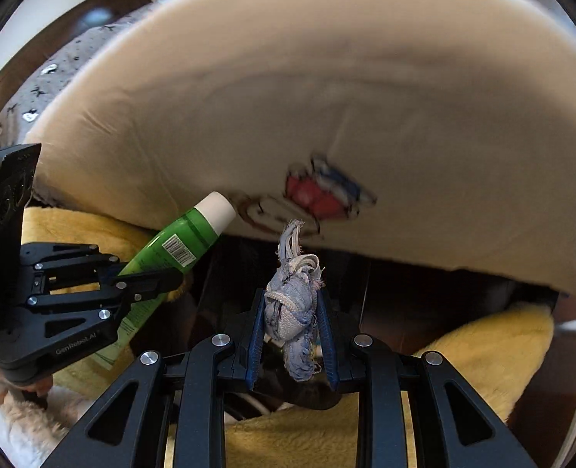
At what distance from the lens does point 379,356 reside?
2.59 inches

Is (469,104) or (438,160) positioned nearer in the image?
(469,104)

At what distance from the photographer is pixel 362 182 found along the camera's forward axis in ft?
0.419

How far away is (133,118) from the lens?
0.388 feet

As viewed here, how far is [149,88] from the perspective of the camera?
0.101 m

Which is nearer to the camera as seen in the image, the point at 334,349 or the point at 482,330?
the point at 334,349

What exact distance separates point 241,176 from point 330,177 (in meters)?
0.058

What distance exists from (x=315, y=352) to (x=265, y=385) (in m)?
0.170

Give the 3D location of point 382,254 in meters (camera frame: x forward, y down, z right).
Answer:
(0.204, 0.018, 0.086)

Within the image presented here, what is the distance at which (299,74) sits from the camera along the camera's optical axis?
8.3 centimetres

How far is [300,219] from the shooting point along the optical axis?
7.26 inches

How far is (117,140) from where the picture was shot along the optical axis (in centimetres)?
13.7

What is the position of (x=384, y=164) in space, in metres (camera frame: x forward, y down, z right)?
(0.111, -0.035, 0.049)

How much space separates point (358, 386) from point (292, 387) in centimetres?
19.6

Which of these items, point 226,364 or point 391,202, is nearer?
point 226,364

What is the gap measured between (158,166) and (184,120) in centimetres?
5.9

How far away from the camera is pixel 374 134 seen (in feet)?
0.318

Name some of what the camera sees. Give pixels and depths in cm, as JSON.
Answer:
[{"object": "crumpled pale blue rag", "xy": [292, 312], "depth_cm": 9.9}]
